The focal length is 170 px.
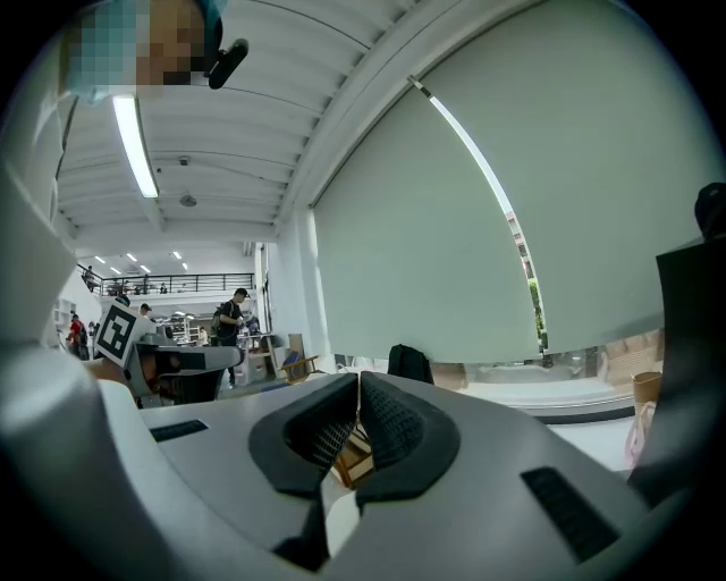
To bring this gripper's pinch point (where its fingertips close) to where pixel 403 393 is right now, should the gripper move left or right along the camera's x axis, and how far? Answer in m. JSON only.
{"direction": "right", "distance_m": 0.026}

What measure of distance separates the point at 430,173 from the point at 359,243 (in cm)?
69.4

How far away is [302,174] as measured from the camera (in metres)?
1.59

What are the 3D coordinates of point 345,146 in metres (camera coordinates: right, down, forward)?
(-0.177, -1.249, 1.273)

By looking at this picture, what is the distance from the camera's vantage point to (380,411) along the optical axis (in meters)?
0.08

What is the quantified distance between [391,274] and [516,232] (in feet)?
2.29

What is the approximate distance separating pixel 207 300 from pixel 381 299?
6.53 metres

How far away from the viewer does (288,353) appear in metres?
2.32

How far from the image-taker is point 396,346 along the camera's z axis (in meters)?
0.98

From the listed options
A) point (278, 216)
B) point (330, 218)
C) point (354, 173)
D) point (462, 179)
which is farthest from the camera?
point (278, 216)

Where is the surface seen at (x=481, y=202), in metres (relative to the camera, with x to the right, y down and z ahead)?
(0.511, -0.373, 0.626)

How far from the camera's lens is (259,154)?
1.34 metres

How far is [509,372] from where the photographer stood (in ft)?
3.02

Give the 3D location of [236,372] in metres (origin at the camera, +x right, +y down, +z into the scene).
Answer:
(-1.845, 1.227, 1.968)

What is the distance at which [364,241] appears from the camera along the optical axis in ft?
4.06

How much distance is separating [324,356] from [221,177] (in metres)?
2.31

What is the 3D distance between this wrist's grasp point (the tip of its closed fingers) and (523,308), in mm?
764

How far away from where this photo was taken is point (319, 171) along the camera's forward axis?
5.051 feet

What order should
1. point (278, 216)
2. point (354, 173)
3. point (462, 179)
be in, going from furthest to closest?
point (278, 216)
point (354, 173)
point (462, 179)

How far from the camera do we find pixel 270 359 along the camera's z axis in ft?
7.93

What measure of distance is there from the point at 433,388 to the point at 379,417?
1.31 inches

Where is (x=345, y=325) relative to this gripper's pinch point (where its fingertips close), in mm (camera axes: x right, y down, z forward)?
(-168, 280, 1375)

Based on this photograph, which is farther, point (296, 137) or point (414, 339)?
point (296, 137)

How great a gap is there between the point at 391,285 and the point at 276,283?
7.817 ft

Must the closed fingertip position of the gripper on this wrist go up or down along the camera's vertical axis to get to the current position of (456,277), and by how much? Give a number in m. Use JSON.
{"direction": "up", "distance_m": 0.099}

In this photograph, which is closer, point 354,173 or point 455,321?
point 455,321

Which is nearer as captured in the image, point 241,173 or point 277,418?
point 277,418
